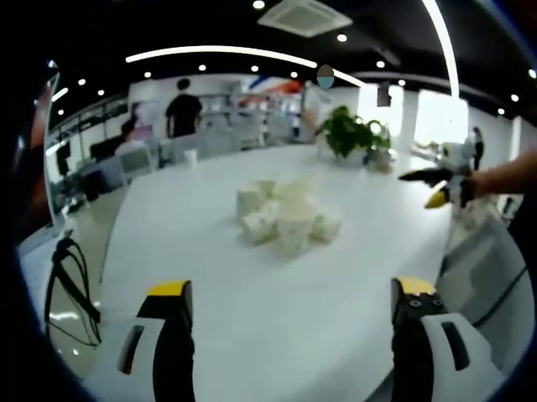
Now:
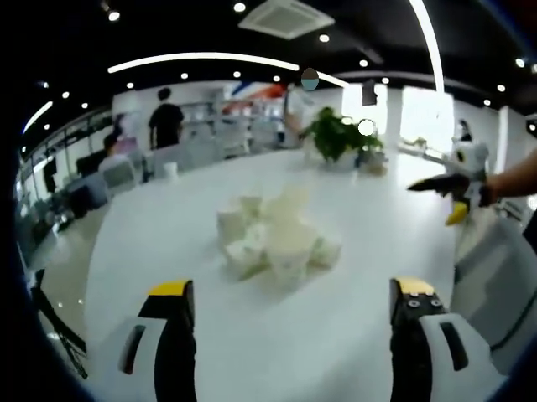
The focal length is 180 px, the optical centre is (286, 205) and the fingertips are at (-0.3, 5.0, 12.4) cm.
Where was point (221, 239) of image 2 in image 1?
[238, 214]
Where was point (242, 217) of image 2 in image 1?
[258, 197]
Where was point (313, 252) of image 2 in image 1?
[314, 226]
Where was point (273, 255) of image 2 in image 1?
[282, 224]
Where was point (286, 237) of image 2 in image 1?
[294, 210]
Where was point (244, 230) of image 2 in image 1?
[259, 207]
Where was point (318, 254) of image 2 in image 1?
[319, 229]
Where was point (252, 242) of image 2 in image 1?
[266, 215]
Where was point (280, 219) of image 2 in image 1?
[290, 198]
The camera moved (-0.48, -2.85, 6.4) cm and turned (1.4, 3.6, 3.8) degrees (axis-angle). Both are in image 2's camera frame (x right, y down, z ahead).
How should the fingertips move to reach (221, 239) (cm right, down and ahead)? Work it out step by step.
In image 1: (238, 214)
Lens distortion: too large to triangulate
Depth ≈ 33.2 cm
Right of the camera ≈ -12.9 cm
Down from the camera ≈ 6.8 cm
Offset = (right, down, depth) - fingertips = (-12.9, 6.8, 33.2) - (-0.3, 5.0, 12.4) = (-12.6, 1.8, 20.8) cm
Is that point where the fingertips would close? no
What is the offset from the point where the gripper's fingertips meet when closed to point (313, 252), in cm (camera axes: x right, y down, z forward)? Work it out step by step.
In image 1: (314, 226)
Lens distortion: small
Corrected for the turn = (314, 226) rotated by (-1.4, -3.6, -3.8) degrees = (304, 229)
Shift in y = 229 - 252 = -23 px
Pixels from centre = 229 - 205 = 24 px
Depth = (focal length * move down - pixels from centre * move ahead) / shift = (180 * (-2.85) - 24 * 6.4) / (-23) = (-513 - 153.6) / (-23) = -666.6 / (-23) = 29.0 cm
Right of the camera ≈ 4.4 cm
Down from the camera ≈ 7.8 cm
Offset = (right, down, depth) - fingertips = (4.4, 7.8, 29.0) - (-0.3, 5.0, 12.4) = (4.7, 2.8, 16.6) cm
Is that point where the fingertips would close? no
